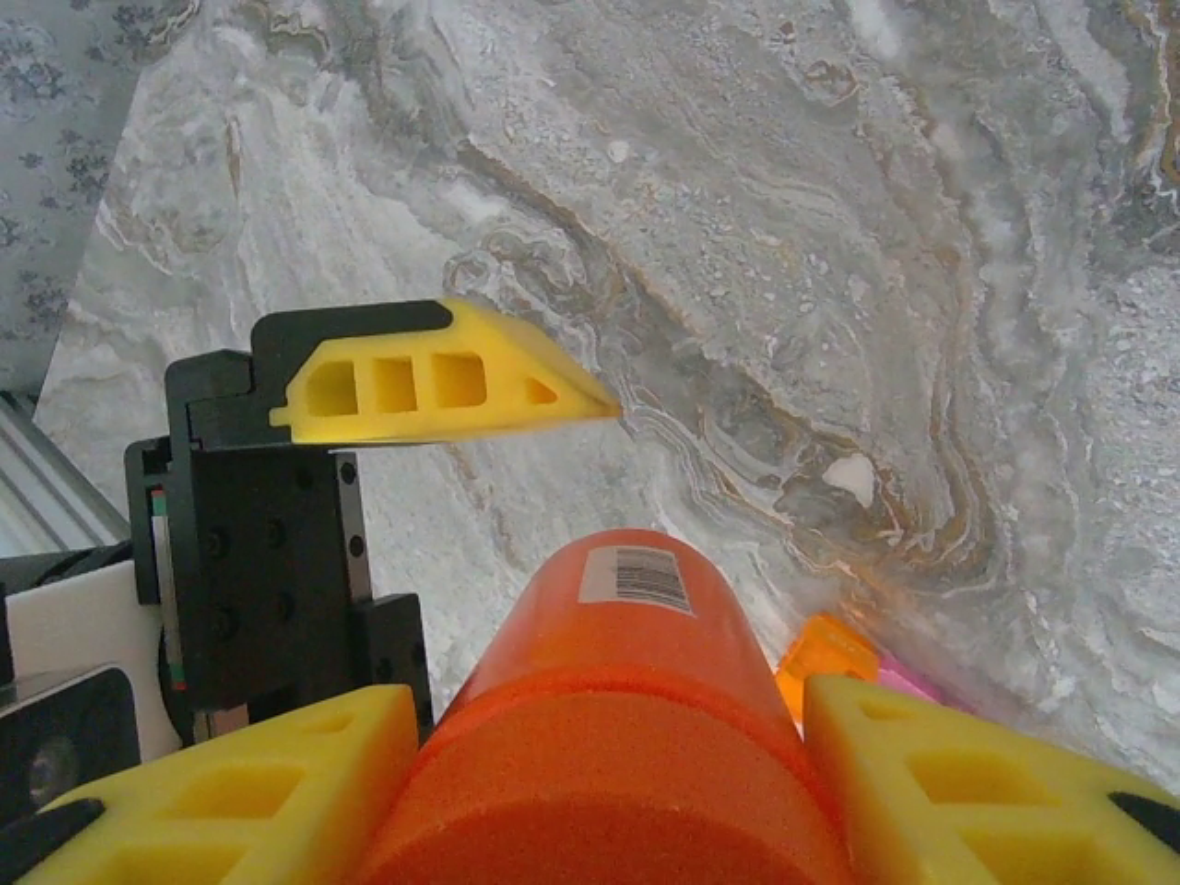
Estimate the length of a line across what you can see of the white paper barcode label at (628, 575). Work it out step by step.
Real span ≈ 1.6 cm
Endpoints: (585, 571), (682, 582)
Span in pixels = √((682 − 585)² + (582 − 571)²) = 98 px
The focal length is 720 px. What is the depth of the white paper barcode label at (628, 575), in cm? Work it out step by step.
Depth = focal length × real span ÷ span in pixels = 720 × 1.6 ÷ 98 = 11.8 cm
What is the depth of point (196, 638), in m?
0.14
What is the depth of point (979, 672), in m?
0.27
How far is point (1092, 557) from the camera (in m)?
0.26
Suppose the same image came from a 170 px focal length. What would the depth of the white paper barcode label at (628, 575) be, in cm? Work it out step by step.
Depth = focal length × real span ÷ span in pixels = 170 × 1.6 ÷ 98 = 2.8 cm
